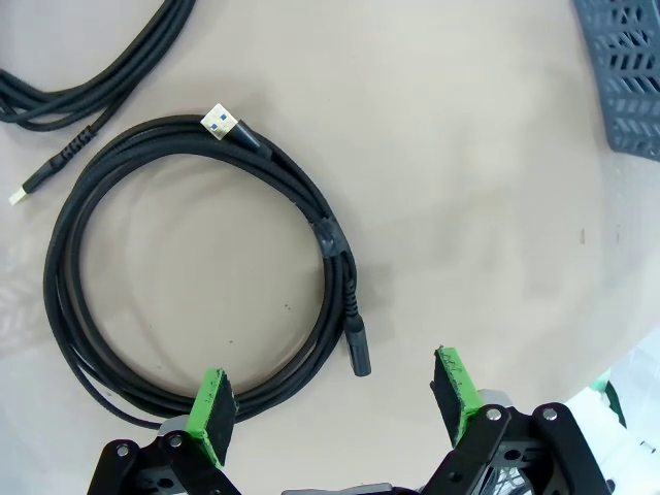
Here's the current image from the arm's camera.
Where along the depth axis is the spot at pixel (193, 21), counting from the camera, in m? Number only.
0.147

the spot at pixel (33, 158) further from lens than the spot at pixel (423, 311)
no

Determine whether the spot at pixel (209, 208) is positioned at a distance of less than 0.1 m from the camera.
no

